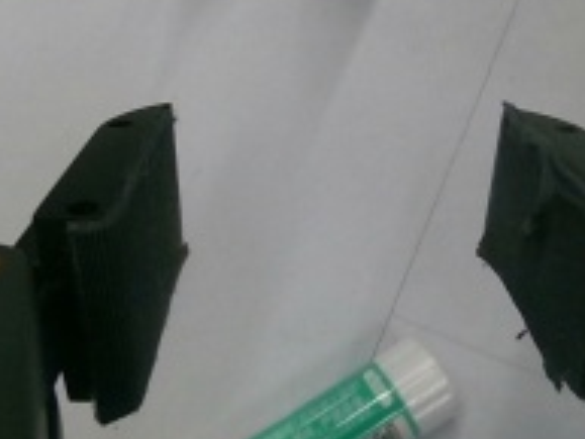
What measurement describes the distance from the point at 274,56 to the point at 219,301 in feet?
0.310

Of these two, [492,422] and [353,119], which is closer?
[492,422]

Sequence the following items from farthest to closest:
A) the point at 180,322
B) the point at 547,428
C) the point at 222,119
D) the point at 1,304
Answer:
the point at 222,119 → the point at 180,322 → the point at 547,428 → the point at 1,304

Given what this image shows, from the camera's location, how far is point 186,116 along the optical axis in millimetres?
243

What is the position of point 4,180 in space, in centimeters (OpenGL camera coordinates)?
(-10.7, 1.5, -24.4)

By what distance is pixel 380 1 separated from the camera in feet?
0.816

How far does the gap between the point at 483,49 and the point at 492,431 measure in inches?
5.18

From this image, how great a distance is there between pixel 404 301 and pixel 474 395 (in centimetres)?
3.5

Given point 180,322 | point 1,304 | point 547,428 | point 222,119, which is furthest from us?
point 222,119

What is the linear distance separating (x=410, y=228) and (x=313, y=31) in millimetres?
85

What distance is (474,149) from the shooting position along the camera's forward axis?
0.225 meters

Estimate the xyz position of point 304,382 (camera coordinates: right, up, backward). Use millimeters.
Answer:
(4, -52, -208)

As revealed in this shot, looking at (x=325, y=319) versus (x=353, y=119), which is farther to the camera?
(x=353, y=119)

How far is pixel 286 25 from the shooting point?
251mm

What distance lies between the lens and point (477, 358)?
20.4 cm

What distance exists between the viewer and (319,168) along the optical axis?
0.231 m

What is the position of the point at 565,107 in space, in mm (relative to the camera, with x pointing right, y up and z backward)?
(94, 39, -226)

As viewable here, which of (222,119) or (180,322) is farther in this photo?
(222,119)

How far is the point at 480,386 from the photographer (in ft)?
0.659

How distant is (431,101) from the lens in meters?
0.233

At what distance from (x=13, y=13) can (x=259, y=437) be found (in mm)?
198

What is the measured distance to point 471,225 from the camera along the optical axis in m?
0.217

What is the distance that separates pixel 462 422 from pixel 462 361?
18mm
